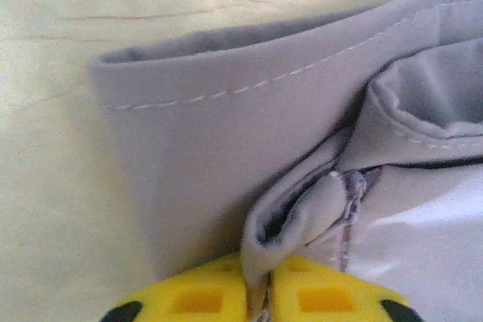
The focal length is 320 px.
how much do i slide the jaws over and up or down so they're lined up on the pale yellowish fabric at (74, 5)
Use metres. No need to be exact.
0.04 metres left, 0.07 metres up.

